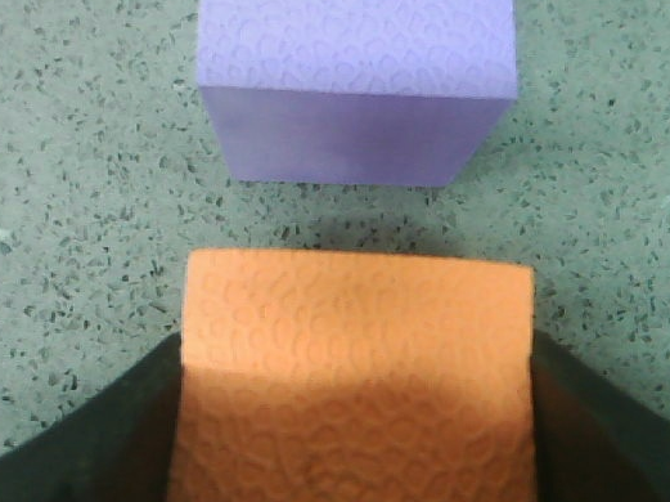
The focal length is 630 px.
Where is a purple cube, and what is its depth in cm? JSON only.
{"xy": [356, 63], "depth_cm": 11.0}
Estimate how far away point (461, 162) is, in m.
0.147
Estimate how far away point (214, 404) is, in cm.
9.4
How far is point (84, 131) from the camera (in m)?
0.166
